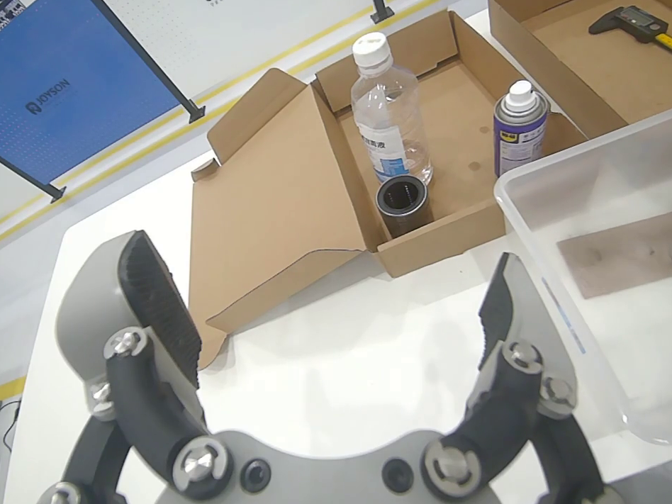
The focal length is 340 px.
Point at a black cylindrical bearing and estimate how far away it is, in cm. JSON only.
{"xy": [406, 204], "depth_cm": 34.7}
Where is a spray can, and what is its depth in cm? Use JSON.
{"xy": [518, 125], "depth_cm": 29.2}
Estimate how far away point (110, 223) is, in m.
0.65
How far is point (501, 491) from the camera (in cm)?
24.7
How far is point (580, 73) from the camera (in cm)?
40.0
